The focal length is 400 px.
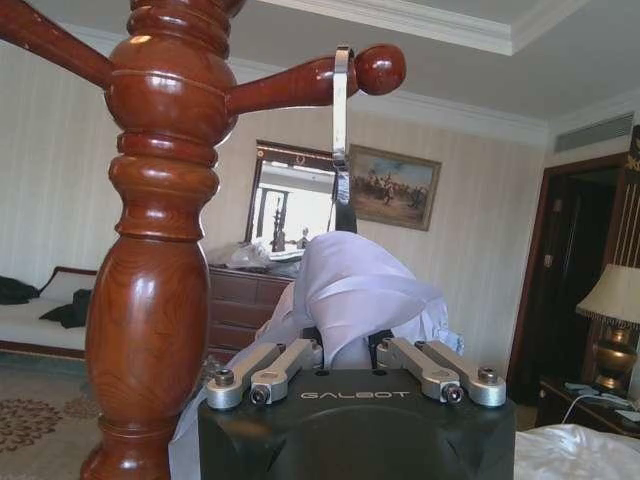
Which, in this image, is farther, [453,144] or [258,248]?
[453,144]

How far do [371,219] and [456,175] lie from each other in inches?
34.04

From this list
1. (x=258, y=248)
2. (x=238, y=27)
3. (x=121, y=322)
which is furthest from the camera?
(x=258, y=248)

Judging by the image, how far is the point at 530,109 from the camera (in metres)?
3.307

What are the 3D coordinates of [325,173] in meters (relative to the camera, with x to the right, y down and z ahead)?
(0.035, -0.602, 3.314)

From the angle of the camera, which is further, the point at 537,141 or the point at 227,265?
the point at 537,141

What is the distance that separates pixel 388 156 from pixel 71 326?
106.20 inches

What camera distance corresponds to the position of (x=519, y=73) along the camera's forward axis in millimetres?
2683

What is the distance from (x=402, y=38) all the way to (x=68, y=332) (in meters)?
2.809

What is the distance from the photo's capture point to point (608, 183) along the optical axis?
3.285 m

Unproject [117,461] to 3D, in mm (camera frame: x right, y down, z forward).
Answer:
(-140, 149, 269)

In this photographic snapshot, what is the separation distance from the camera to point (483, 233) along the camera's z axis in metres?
3.551

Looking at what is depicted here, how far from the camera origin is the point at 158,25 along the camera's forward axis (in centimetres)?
24.7

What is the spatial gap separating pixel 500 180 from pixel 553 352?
5.268 feet

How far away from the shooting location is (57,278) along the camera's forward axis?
3086mm

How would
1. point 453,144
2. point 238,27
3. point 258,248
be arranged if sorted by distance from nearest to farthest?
point 238,27
point 258,248
point 453,144

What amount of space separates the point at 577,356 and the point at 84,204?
4.359 m

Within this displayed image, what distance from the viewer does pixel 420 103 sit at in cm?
341.6

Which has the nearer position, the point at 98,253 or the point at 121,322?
the point at 121,322

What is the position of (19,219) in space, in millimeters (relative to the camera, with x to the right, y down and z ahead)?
(-2400, -205, 3107)

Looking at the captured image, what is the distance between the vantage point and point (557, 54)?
7.721 feet

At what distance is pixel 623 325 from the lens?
2253mm

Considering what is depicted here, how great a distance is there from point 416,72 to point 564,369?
284.1cm
